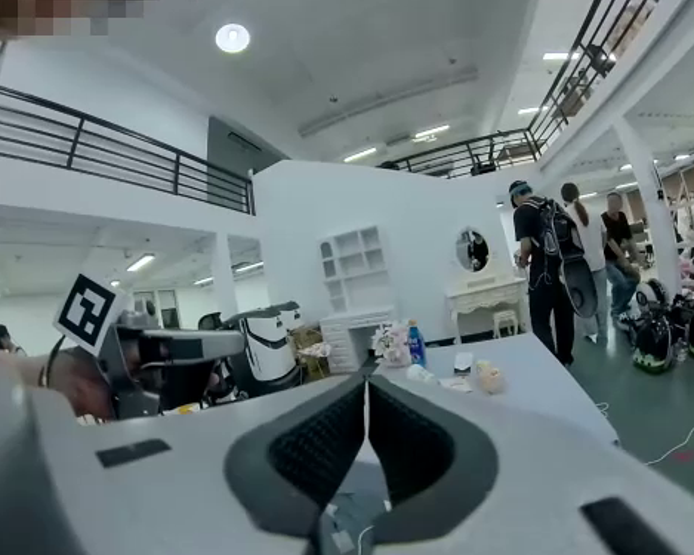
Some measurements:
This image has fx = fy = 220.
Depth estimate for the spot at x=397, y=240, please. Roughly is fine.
approx. 313cm
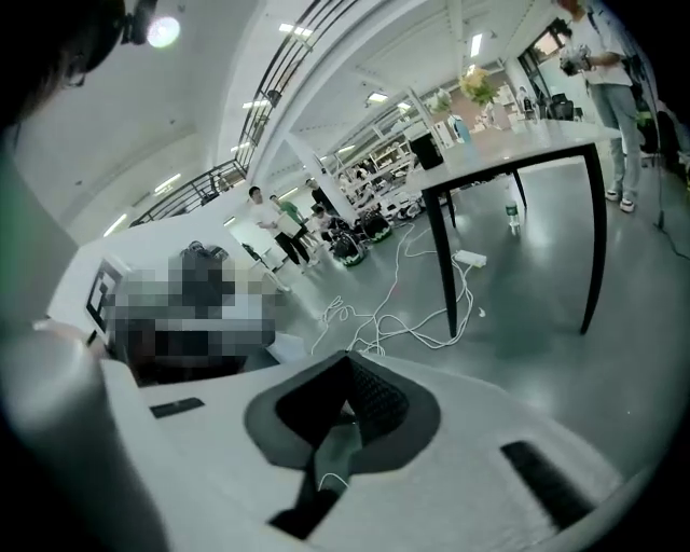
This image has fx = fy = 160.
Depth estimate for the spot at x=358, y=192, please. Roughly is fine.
approx. 330cm
